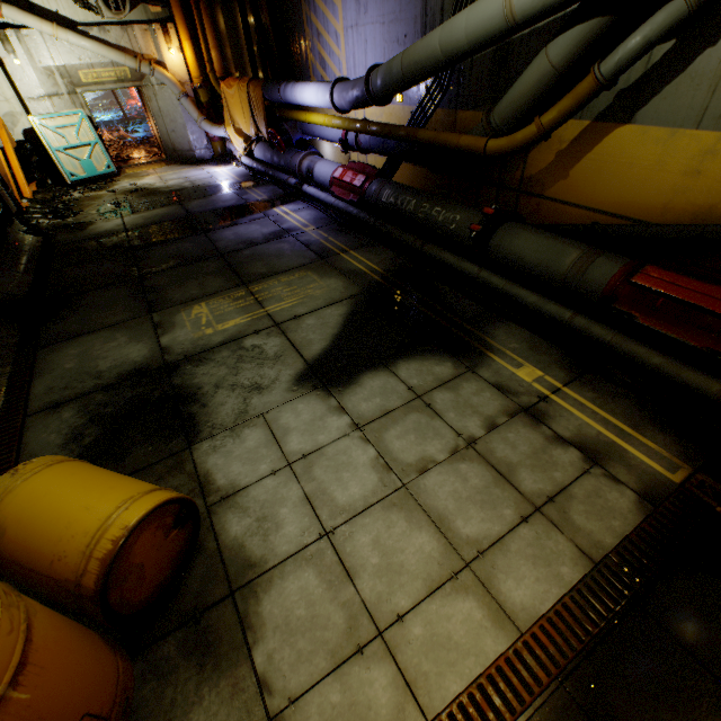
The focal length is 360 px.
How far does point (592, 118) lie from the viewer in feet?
15.6

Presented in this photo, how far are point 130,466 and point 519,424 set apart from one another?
3.75 meters

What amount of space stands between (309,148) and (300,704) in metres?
12.8

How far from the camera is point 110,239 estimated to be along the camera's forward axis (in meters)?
8.21

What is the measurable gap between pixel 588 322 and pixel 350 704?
164 inches

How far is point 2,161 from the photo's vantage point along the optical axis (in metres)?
9.70

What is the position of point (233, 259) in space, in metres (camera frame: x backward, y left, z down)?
(-6.91, 2.43, -1.93)

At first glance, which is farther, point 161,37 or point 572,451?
point 161,37

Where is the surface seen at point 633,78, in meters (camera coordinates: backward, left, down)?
(-4.23, -3.21, -3.31)

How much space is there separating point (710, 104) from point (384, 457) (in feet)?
16.4

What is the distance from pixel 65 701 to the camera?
168 centimetres

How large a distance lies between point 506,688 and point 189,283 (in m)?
6.52

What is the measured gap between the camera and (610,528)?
2705 mm

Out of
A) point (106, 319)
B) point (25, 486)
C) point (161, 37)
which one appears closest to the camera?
point (25, 486)

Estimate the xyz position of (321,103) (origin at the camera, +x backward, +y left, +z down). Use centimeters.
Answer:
(-801, 86, -572)

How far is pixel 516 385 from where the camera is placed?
3.89 metres

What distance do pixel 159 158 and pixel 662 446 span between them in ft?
61.1

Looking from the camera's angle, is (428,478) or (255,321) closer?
(428,478)

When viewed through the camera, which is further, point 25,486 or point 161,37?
point 161,37

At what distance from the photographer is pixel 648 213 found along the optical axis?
462 centimetres

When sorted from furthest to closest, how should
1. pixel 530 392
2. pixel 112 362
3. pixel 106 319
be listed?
pixel 106 319
pixel 112 362
pixel 530 392

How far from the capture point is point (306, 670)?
2193 mm

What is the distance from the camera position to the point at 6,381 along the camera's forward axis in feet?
14.8
